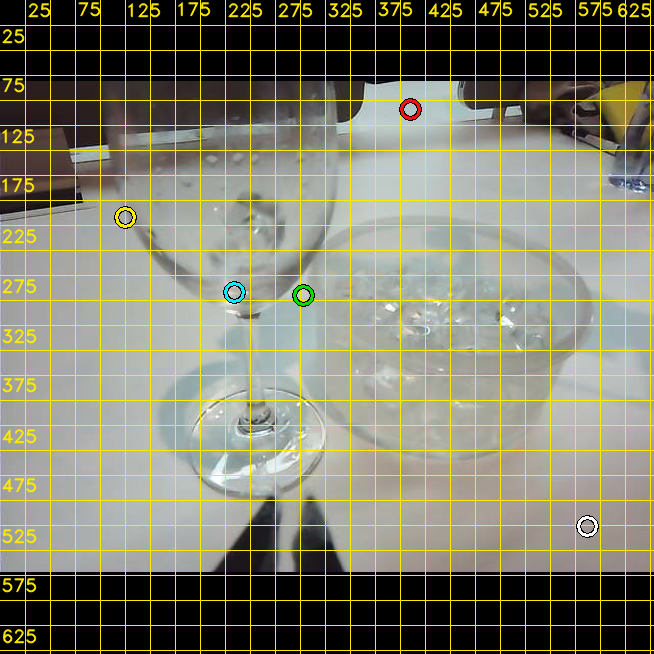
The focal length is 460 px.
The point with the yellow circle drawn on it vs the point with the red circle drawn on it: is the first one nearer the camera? yes
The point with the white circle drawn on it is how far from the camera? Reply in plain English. The image puts the point with the white circle drawn on it at a depth of 22.3 cm.
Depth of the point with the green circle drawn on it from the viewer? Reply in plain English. The distance between the lens and the point with the green circle drawn on it is 37.4 cm.
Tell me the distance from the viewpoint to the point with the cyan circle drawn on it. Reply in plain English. The range from the camera to the point with the cyan circle drawn on it is 17.4 cm.
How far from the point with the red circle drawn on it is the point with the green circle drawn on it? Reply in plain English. The segment joining the point with the green circle drawn on it and the point with the red circle drawn on it has a length of 67.8 cm.
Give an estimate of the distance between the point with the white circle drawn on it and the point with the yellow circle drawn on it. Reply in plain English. The point with the white circle drawn on it and the point with the yellow circle drawn on it are 46.4 cm apart.
